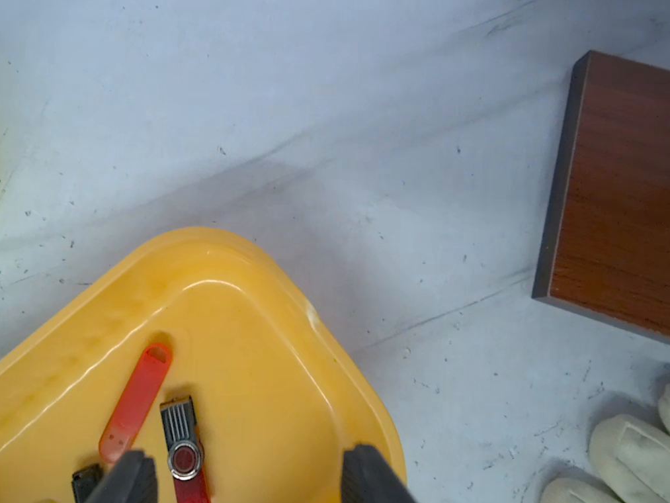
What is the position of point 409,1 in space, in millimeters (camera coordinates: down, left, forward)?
(-163, -49, 316)

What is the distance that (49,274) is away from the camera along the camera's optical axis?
9.82 inches

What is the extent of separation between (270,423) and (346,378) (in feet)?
0.234

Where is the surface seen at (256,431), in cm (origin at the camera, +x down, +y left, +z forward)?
(9.3, 4.6, 25.2)

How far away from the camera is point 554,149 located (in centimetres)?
31.1

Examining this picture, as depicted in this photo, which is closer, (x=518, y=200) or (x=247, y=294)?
(x=247, y=294)

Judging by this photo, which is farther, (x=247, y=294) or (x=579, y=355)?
(x=579, y=355)

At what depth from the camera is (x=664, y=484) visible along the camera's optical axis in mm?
272

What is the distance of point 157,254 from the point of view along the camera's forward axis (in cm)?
20.7

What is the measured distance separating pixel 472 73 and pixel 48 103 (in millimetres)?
287

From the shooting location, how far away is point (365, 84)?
302mm

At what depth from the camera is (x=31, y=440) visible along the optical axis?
0.756 ft

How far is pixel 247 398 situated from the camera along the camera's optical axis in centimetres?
25.4

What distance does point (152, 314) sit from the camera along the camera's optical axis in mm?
252

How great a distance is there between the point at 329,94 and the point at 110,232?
16.7cm

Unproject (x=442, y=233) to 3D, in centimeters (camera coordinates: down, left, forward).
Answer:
(-1.2, -6.2, 29.2)

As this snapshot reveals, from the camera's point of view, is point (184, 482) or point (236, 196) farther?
point (236, 196)

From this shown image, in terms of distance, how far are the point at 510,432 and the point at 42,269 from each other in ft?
0.946

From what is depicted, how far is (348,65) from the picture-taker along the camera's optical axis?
0.302m

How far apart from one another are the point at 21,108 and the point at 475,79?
0.307 metres

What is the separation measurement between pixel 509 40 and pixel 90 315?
309 mm
